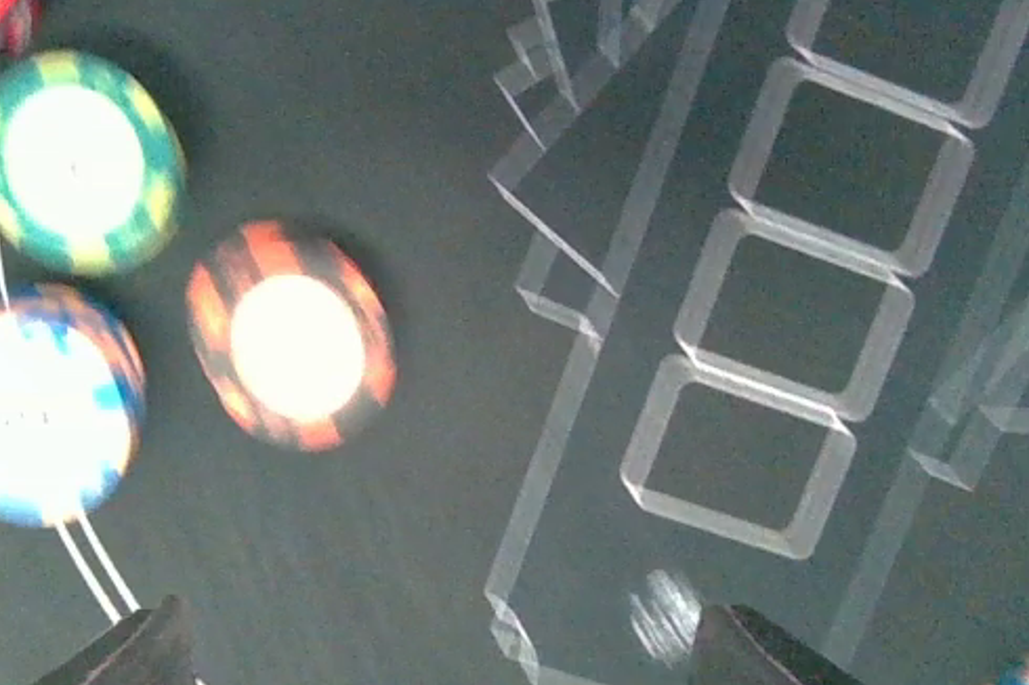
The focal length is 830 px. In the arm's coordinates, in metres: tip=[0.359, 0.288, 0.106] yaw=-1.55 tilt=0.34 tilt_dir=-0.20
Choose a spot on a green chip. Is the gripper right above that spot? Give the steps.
Green chip: at (80, 164)
Going straight down, the gripper lands at: (409, 458)
Error right in the picture ≈ -0.067 m
Error up in the picture ≈ 0.065 m
Picture right, in the arm's axes = (cos(yaw), sin(yaw)) = (cos(-1.55), sin(-1.55)) = (0.021, -1.000)
Picture up, in the arm's axes = (-sin(yaw), cos(yaw)) = (1.000, 0.021)
Move = error right × picture right + error up × picture up = -0.067 × (0.021, -1.000) + 0.065 × (1.000, 0.021) = (0.064, 0.068) m
New position = tip + move = (0.359, 0.288) + (0.064, 0.068) = (0.423, 0.356) m
Distance to move = √(0.064² + 0.068²) = 0.093 m
Lined up (within 0.02 m)? 0.093 ≥ 0.02, so no
